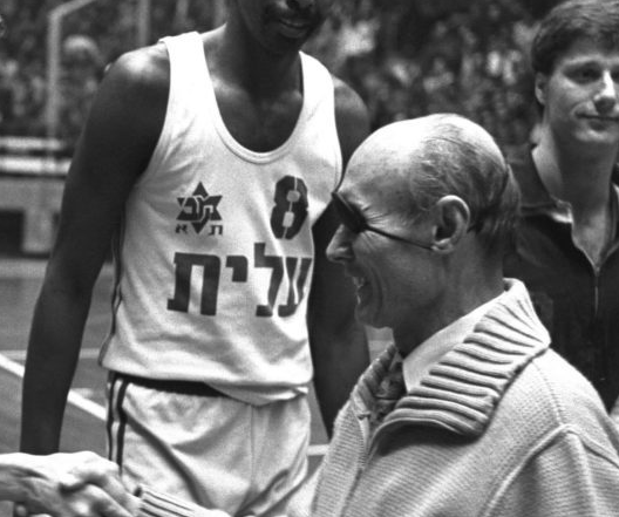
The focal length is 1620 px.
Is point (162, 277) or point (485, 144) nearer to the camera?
point (485, 144)

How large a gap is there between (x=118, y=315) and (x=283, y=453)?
398mm

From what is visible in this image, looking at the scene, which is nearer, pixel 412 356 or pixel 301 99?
pixel 412 356

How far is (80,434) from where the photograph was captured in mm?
8921

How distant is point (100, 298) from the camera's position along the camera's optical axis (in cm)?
1497

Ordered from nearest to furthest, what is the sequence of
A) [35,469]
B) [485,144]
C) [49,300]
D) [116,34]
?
[485,144] < [35,469] < [49,300] < [116,34]

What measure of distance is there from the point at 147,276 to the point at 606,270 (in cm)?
90

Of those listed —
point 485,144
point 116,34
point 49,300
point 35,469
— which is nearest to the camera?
point 485,144

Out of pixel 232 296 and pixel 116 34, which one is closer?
pixel 232 296

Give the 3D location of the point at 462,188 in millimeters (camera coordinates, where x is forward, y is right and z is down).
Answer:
(1842, 172, -79)

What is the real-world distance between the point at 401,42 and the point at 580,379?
19196mm

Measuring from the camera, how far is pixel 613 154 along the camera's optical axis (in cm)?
315

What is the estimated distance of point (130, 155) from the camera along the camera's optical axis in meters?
2.87

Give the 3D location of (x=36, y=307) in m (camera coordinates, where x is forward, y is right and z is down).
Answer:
(2.96, -0.50, 0.09)

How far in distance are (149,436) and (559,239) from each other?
0.87m

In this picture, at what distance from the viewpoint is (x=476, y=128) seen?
191 cm

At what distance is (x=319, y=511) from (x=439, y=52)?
17.8 metres

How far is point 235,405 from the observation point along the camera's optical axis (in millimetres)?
2941

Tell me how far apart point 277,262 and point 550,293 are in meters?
0.53

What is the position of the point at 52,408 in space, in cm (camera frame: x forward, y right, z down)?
(287, -46, 27)

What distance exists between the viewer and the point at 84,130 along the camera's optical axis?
2926 millimetres

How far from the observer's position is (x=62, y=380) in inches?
114

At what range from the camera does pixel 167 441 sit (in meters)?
2.89
